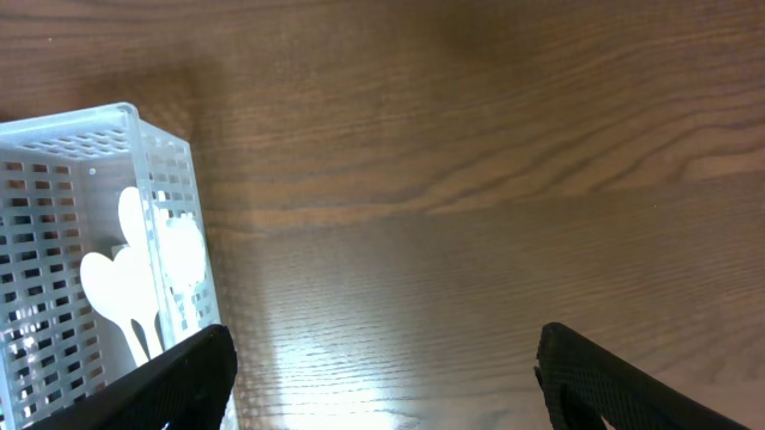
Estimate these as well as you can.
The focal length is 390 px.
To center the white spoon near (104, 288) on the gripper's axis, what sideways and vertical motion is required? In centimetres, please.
To line the gripper up with the white spoon near (104, 288) in its own frame, it should move 23.4 centimetres to the left and 12.2 centimetres down.
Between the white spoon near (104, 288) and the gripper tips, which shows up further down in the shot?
In the shot, the gripper tips appear further down.
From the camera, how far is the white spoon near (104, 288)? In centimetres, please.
The white spoon near (104, 288) sits about 32.6 centimetres away.
